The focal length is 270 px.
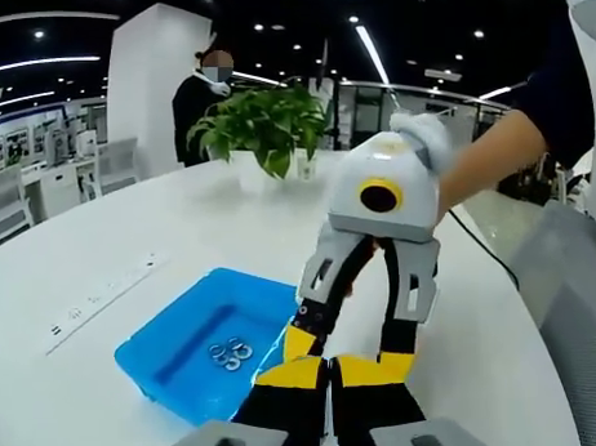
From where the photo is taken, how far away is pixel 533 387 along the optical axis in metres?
0.161

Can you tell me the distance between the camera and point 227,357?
9.25 inches

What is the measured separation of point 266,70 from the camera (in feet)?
16.053

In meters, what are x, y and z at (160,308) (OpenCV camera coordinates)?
(-0.177, 0.105, 0.304)

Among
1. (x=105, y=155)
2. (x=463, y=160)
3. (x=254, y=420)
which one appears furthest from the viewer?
(x=105, y=155)

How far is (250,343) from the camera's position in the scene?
0.259 metres

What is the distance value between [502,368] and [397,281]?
188 mm

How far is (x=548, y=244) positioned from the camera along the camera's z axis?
0.318m

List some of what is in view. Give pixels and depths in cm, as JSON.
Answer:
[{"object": "potted plant", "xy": [263, 125], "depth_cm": 66.0}]

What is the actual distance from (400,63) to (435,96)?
40.07 inches

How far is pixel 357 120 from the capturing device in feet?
17.293

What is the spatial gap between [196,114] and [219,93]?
0.618 ft

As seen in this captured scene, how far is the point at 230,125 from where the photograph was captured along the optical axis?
2.237 ft

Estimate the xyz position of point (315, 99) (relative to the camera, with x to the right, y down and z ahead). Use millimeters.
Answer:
(44, -359, 739)

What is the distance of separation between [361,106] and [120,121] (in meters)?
4.417

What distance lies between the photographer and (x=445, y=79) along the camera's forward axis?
4.656m

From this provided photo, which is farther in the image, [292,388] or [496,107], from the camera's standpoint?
[496,107]

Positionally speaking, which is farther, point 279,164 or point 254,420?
point 279,164
